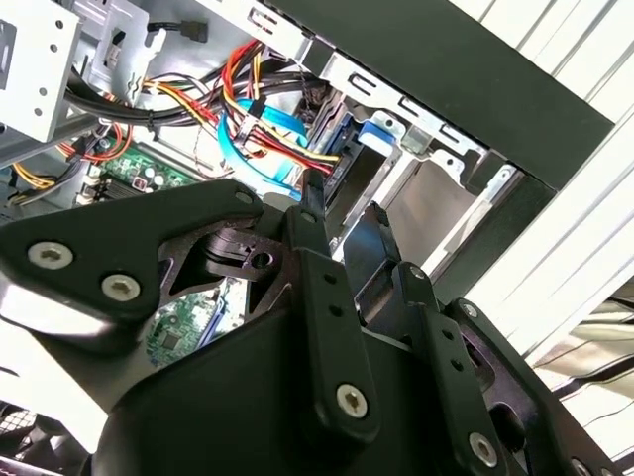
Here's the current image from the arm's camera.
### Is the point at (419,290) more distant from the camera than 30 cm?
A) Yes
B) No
B) No

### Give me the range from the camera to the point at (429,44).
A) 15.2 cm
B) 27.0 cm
A) 15.2 cm

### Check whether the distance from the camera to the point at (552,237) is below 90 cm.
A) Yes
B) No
A) Yes

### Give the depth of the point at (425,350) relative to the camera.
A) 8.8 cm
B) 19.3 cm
A) 8.8 cm

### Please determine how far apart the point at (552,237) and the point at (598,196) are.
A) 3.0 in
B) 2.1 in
B) 2.1 in

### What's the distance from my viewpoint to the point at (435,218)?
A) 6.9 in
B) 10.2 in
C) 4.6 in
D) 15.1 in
B) 10.2 in

